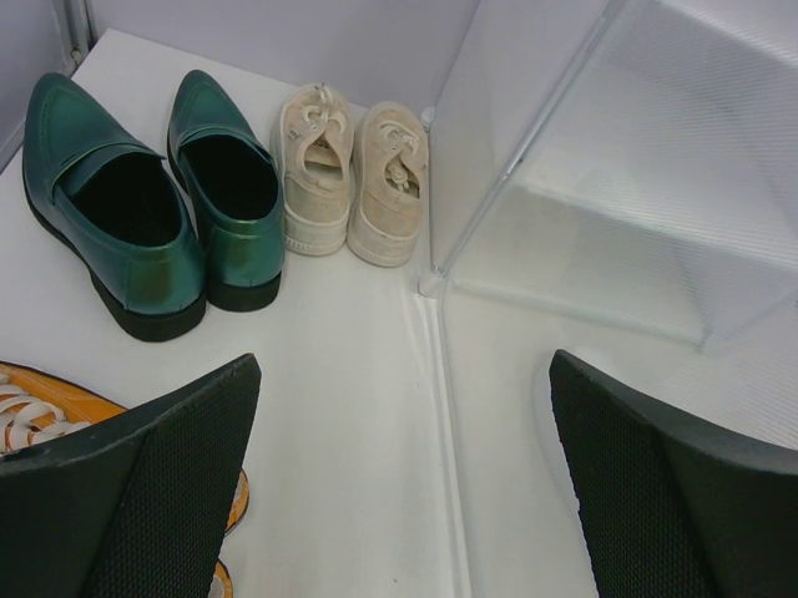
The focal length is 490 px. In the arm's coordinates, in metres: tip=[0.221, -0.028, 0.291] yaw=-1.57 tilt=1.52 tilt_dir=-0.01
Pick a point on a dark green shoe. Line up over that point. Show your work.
Dark green shoe: pixel (101, 192)
Going straight down, the gripper lands at: (277, 538)
Gap right in the picture ~ -0.195 m
Gap up in the picture ~ 0.243 m
Picture right, in the arm's axes = (cos(yaw), sin(yaw)) = (cos(-1.57), sin(-1.57)) = (0.001, -1.000)
Picture up, in the arm's axes = (-sin(yaw), cos(yaw)) = (1.000, 0.001)
Move = gap right * picture right + gap up * picture up = -0.195 * (0.001, -1.000) + 0.243 * (1.000, 0.001) = (0.243, 0.195) m
New position = tip + move = (0.221, -0.028) + (0.243, 0.195) = (0.464, 0.167) m
Distance to move = sqrt(0.243**2 + 0.195**2) = 0.312 m
Lined up to begin with (within 0.02 m)? 0.312 >= 0.02, so no
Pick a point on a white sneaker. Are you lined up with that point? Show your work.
White sneaker: pixel (314, 130)
Going straight down, the gripper lands at: (277, 538)
Gap right in the picture ~ -0.032 m (measured parallel to the ground, though from here the point appears right of the landing spot)
Gap up in the picture ~ 0.380 m
Picture right, in the arm's axes = (cos(yaw), sin(yaw)) = (cos(-1.57), sin(-1.57)) = (0.001, -1.000)
Picture up, in the arm's axes = (-sin(yaw), cos(yaw)) = (1.000, 0.001)
Move = gap right * picture right + gap up * picture up = -0.032 * (0.001, -1.000) + 0.380 * (1.000, 0.001) = (0.380, 0.032) m
New position = tip + move = (0.221, -0.028) + (0.380, 0.032) = (0.601, 0.004) m
Distance to move = sqrt(0.380**2 + 0.032**2) = 0.381 m
Lined up (within 0.02 m)? 0.381 >= 0.02, so no
